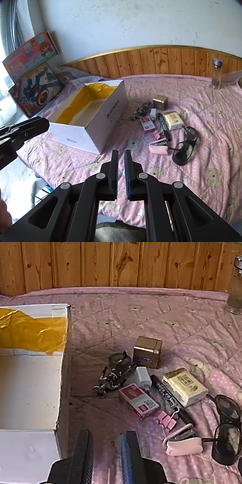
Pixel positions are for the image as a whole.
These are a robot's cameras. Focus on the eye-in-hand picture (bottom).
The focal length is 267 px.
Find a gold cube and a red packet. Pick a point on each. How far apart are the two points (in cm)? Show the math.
Gold cube: at (148, 352), depth ≈ 52.2 cm
Red packet: at (137, 400), depth ≈ 44.7 cm
Gap across the image ≈ 9.3 cm
Depth gap = 52.2 - 44.7 = 7.5 cm
Total distance = sqrt(gap across the image^2 + depth gap^2) = sqrt(9.3^2 + 7.5^2) = 11.9 cm
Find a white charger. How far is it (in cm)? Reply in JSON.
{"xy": [143, 377], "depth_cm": 48.0}
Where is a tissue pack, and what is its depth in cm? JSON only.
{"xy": [186, 385], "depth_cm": 46.4}
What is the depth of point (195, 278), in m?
0.828
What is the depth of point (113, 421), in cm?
43.1
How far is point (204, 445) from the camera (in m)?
0.392
